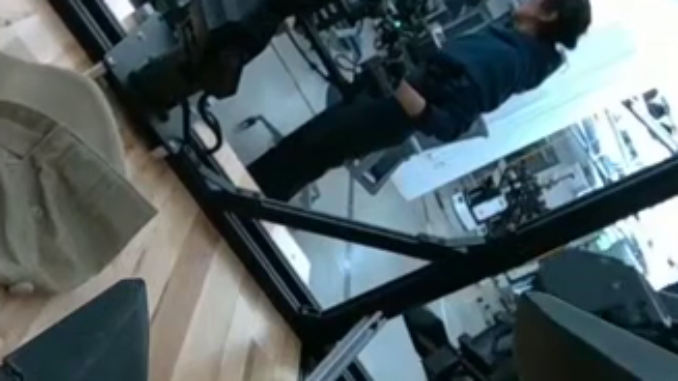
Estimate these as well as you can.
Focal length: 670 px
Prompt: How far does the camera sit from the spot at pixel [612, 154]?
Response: 4.80 metres

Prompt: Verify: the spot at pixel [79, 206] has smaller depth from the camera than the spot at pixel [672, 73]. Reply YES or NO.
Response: YES

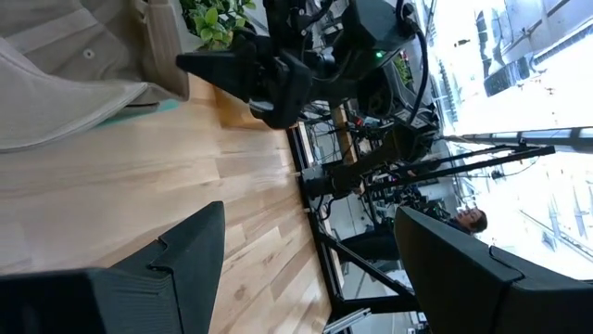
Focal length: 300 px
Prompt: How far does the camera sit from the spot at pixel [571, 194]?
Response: 3.90 metres

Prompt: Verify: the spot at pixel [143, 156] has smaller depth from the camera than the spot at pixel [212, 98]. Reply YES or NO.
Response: YES

